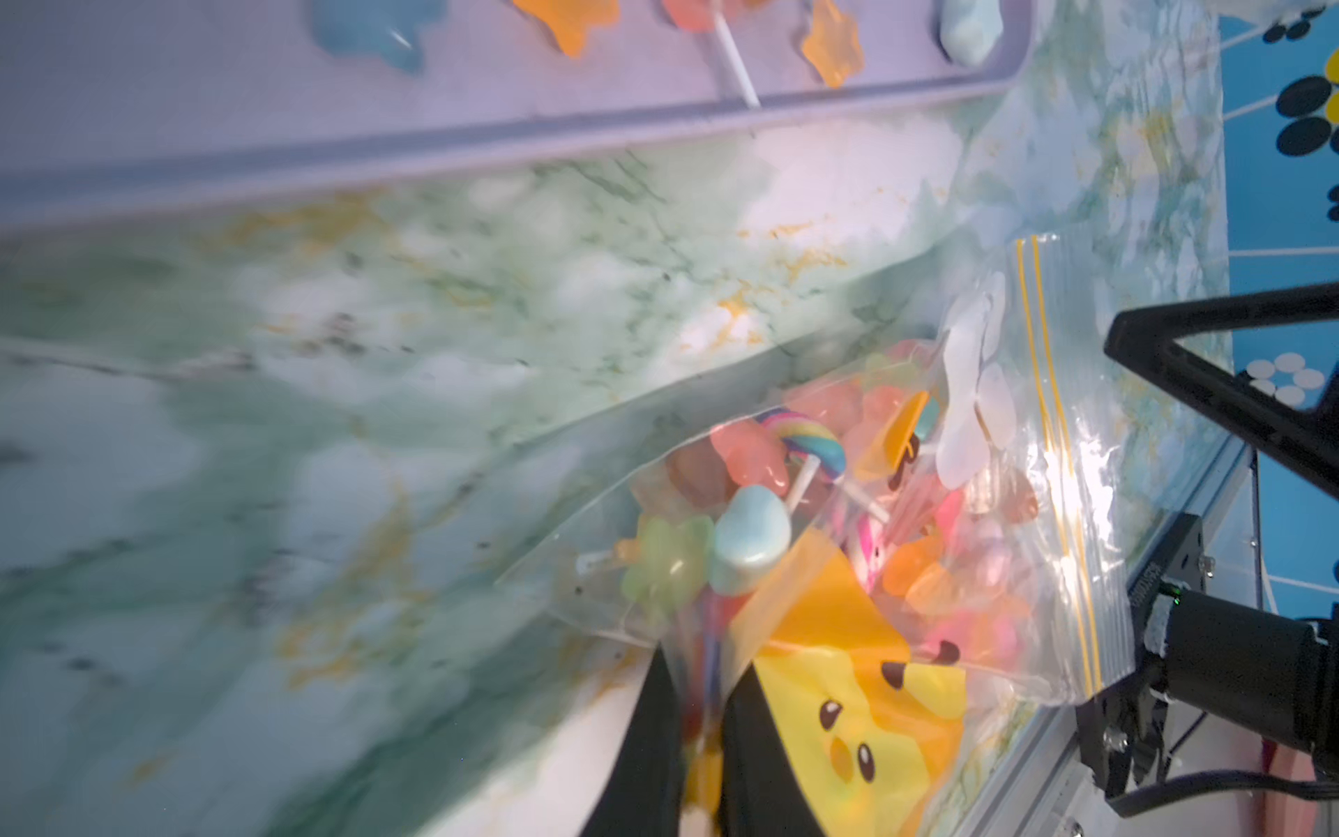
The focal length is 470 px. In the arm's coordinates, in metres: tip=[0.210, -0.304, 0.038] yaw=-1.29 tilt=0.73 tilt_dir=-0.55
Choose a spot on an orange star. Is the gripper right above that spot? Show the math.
Orange star: pixel (834, 54)
Spot straight below the gripper: (643, 616)
Offset right in the image ≈ 0.057 m
Offset up in the image ≈ 0.142 m
Image right, in the arm's axes = (cos(yaw), sin(yaw)) = (cos(-1.29), sin(-1.29)) = (0.277, -0.961)
Image up, in the arm's axes = (-sin(yaw), cos(yaw)) = (0.961, 0.277)
Move = offset right × image right + offset up × image up = 0.057 × (0.277, -0.961) + 0.142 × (0.961, 0.277) = (0.152, -0.015) m
Goal = tip + move = (0.210, -0.304) + (0.152, -0.015) = (0.362, -0.319) m
Length of the move = √(0.152² + (-0.015)²) = 0.153 m
Lined up (within 0.02 m)? 0.153 ≥ 0.02, so no
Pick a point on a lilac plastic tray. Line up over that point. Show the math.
Lilac plastic tray: pixel (169, 106)
Spot straight below the gripper: (643, 616)
Offset right in the image ≈ -0.080 m
Offset up in the image ≈ 0.092 m
Image right, in the arm's axes = (cos(yaw), sin(yaw)) = (cos(-1.29), sin(-1.29)) = (0.277, -0.961)
Image up, in the arm's axes = (-sin(yaw), cos(yaw)) = (0.961, 0.277)
Move = offset right × image right + offset up × image up = -0.080 × (0.277, -0.961) + 0.092 × (0.961, 0.277) = (0.066, 0.102) m
Goal = tip + move = (0.210, -0.304) + (0.066, 0.102) = (0.276, -0.202) m
Length of the move = √(0.066² + 0.102²) = 0.121 m
Lined up to begin with (within 0.02 m)? 0.121 ≥ 0.02, so no
